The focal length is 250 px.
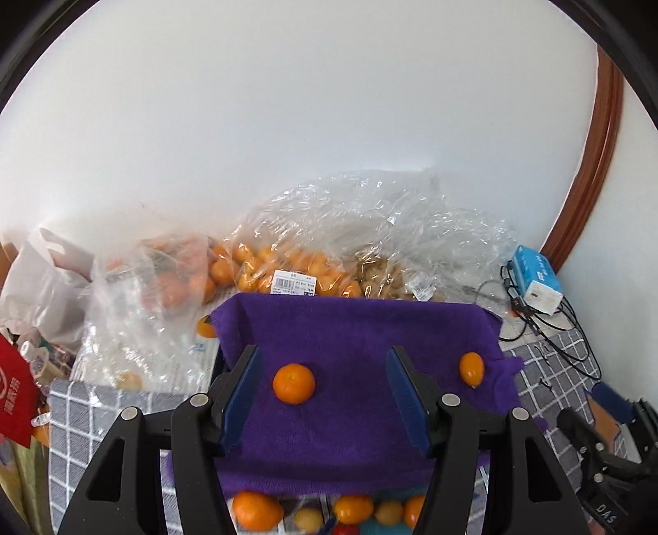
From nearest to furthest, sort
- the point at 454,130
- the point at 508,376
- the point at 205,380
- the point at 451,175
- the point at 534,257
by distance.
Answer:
the point at 205,380, the point at 508,376, the point at 454,130, the point at 451,175, the point at 534,257

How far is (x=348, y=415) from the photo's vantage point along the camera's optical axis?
22.7 centimetres

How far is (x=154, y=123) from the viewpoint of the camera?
0.773 ft

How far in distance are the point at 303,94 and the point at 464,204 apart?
322 millimetres

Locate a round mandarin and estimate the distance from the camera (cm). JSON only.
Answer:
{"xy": [293, 383], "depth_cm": 22.0}

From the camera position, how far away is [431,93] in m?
0.258

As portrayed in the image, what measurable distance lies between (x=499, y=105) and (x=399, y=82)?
7.24 inches

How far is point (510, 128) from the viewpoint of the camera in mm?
286

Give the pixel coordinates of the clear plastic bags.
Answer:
(288, 255)

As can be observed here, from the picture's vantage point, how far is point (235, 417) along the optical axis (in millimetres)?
73

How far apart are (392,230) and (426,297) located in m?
0.110

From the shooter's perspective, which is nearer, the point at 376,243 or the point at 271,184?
the point at 271,184

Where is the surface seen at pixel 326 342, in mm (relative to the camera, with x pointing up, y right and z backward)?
(-67, 0, -290)

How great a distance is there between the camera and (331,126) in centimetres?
28.9

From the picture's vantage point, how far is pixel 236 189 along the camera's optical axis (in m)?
0.330

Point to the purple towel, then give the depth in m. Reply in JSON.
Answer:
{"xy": [362, 371], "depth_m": 0.267}

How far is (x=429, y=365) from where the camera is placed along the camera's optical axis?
0.276m

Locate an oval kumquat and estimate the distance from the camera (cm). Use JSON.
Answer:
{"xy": [471, 368], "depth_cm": 24.8}

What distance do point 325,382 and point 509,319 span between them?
331 millimetres

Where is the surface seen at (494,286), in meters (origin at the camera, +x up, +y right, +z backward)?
(-0.003, 0.303, -0.385)

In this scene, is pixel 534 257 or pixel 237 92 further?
pixel 534 257
